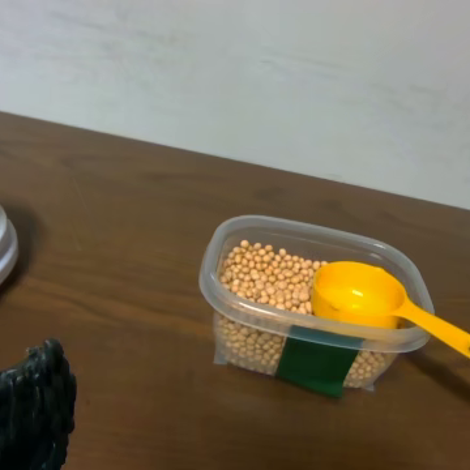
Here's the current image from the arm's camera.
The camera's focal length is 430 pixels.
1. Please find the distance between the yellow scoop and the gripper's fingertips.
20.9 centimeters
